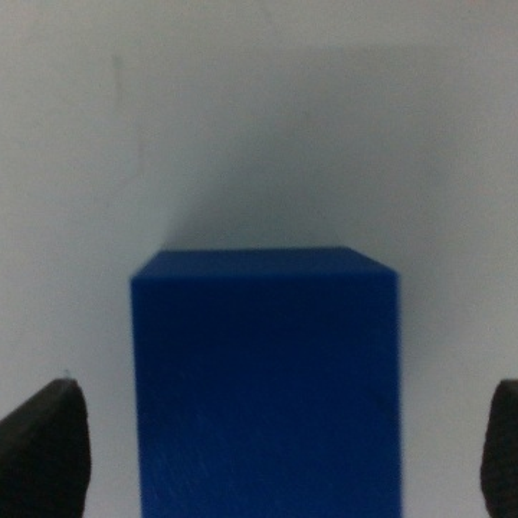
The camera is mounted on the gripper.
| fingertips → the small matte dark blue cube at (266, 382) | 0.012 m. |
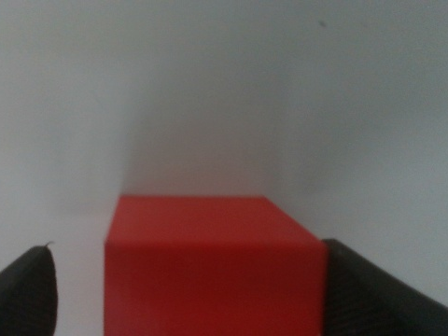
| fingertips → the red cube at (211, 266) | 0.017 m. |
